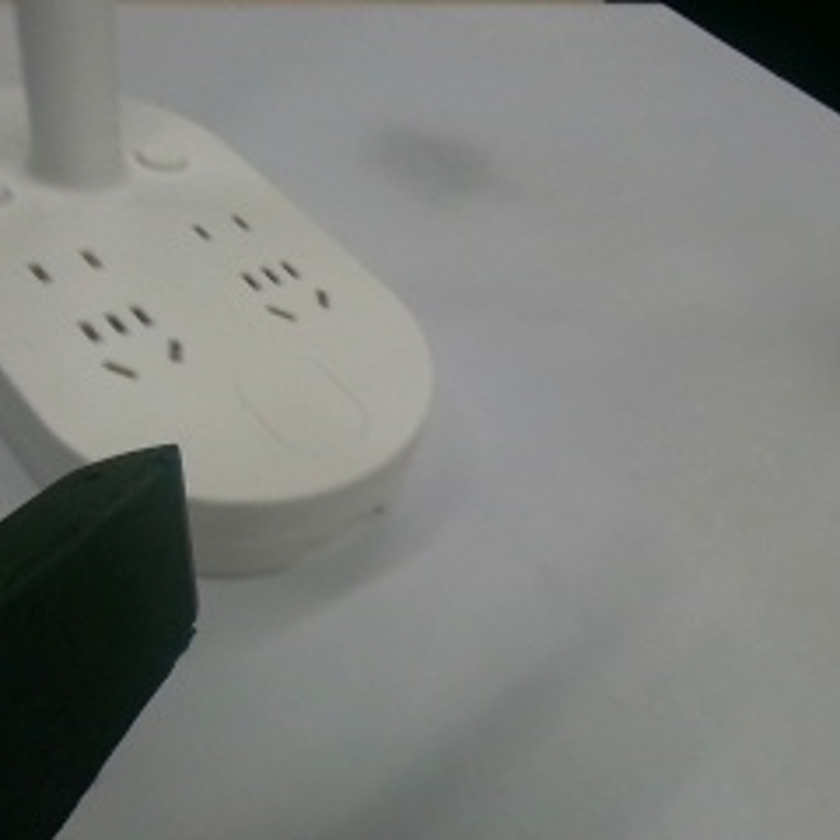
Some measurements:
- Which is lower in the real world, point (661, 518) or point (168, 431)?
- point (661, 518)
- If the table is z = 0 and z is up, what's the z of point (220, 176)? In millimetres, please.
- about 30 mm
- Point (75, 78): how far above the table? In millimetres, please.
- about 63 mm
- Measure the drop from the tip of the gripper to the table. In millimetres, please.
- about 86 mm
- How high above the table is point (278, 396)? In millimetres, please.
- about 31 mm
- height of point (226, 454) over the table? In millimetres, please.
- about 31 mm
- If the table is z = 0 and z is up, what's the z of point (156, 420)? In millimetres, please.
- about 31 mm
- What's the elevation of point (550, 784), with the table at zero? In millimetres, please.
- about 0 mm
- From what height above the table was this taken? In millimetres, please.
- about 167 mm
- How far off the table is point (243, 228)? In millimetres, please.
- about 30 mm
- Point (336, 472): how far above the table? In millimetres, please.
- about 31 mm
